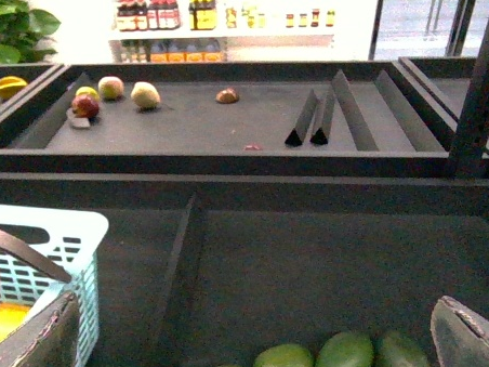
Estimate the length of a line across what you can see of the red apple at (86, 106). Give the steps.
Real size ≈ 7.8 cm
Edge pixels: (71, 106), (98, 106)
Size in pixels = 98 - 71 = 27 px
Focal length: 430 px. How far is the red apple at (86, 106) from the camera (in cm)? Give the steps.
Distance = focal length · real size / size in pixels = 430 · 7.8 / 27 = 124.2 cm
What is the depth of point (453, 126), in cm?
98.6
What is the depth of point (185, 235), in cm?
71.6
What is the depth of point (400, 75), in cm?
135.1
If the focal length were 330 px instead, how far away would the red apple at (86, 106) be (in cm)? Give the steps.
Distance = focal length · real size / size in pixels = 330 · 7.8 / 27 = 95.3 cm
